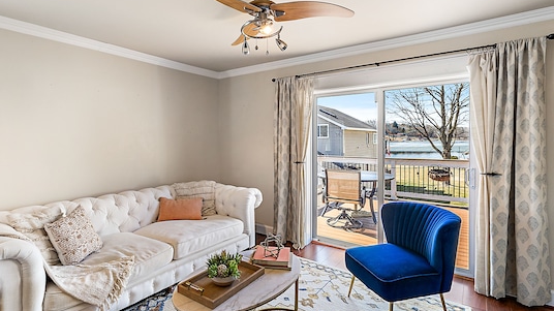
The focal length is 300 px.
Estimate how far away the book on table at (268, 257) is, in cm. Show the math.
Edge pixels: (251, 257), (291, 259)
Physical size ≈ 31.3 cm
Apparent size = √((291 − 251)² + (259 − 257)²) = 40 px
Depth = focal length × physical size / apparent size = 300 × 31.3 / 40 = 234.8 cm
